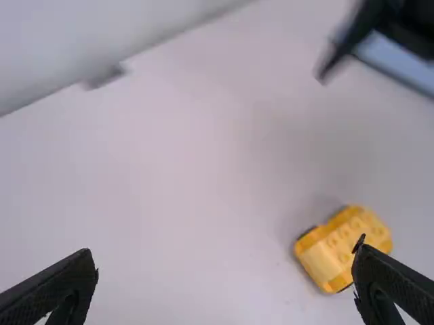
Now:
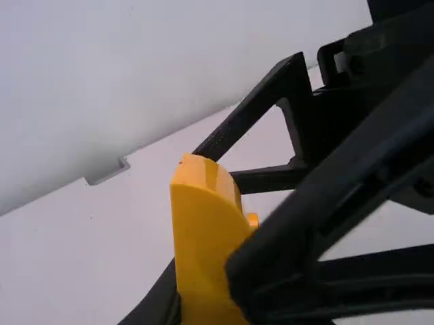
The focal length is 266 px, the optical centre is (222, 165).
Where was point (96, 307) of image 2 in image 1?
[130, 188]
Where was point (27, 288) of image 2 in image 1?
[57, 175]
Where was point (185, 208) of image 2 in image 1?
moved
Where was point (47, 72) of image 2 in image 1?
out of view
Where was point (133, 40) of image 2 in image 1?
out of view
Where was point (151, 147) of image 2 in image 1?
[148, 50]
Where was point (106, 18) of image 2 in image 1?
out of view
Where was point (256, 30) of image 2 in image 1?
out of view
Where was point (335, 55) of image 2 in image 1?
moved
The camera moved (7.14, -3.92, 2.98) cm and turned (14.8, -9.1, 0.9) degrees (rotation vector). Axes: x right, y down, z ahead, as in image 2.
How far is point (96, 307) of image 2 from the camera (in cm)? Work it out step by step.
In image 1: (130, 188)
Lens distortion: small
Corrected for the turn = (130, 188) rotated by (-14.8, 9.1, -0.9) degrees = (172, 259)
Parallax in x = 172 - 96 = 76 px
Pixels from centre = 172 - 222 = -50 px
Depth = (focal length × move right - pixels from centre × move ahead) / parallax = (266 × 7.14 - (-50) × 2.98) / 76 = (1899.24 - (-149)) / 76 = 2048.24 / 76 = 27.0 cm
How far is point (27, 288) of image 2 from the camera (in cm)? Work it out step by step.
In image 1: (57, 175)
Lens distortion: small
Corrected for the turn = (57, 175) rotated by (-14.8, 9.1, -0.9) degrees = (106, 245)
Parallax in x = 106 - 27 = 79 px
Pixels from centre = 106 - 222 = -116 px
Depth = (focal length × move right - pixels from centre × move ahead) / parallax = (266 × 7.14 - (-116) × 2.98) / 79 = (1899.24 - (-345.68)) / 79 = 2244.92 / 79 = 28.4 cm
